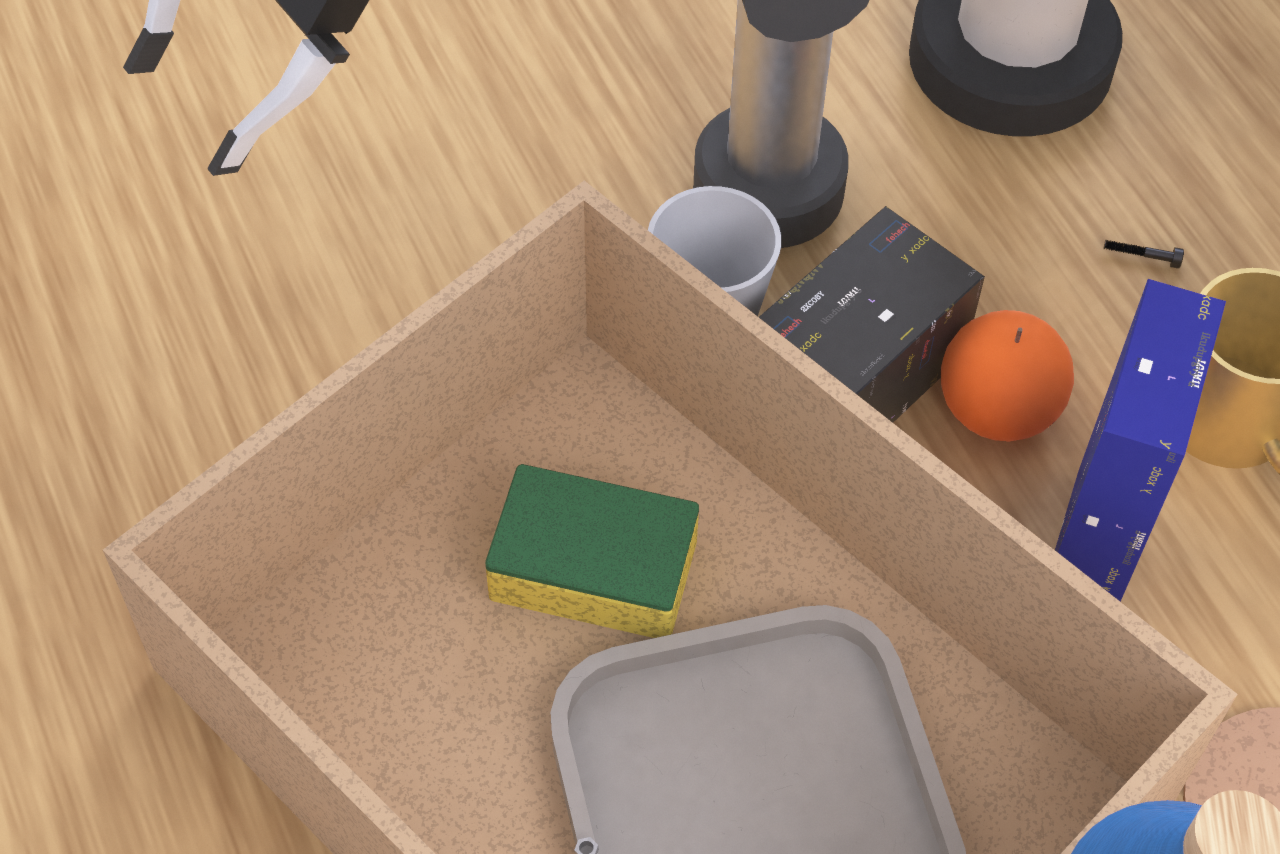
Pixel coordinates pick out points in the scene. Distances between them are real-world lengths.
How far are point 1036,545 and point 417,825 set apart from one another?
1.039 ft

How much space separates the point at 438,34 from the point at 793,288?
0.323 meters

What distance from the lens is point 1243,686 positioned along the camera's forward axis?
3.345 ft

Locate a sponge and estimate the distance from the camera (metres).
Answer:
(592, 551), 1.010 metres

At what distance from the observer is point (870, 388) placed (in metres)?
1.035

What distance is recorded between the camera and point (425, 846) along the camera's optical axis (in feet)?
2.770

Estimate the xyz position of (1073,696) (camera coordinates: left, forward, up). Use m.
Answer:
(-0.205, 0.974, -0.127)

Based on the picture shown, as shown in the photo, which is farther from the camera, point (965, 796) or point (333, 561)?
point (333, 561)

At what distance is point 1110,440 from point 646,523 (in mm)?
237

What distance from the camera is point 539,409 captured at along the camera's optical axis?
110.0 cm

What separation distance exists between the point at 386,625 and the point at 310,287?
219 millimetres

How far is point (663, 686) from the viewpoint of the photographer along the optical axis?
1.010 m

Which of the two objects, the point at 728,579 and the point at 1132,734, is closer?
the point at 1132,734

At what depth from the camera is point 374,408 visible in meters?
1.002

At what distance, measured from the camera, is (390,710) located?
1005 millimetres

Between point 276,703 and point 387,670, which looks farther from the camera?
point 387,670

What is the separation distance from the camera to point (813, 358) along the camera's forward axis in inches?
40.75

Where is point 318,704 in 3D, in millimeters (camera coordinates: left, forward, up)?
(157, 1006, -135)
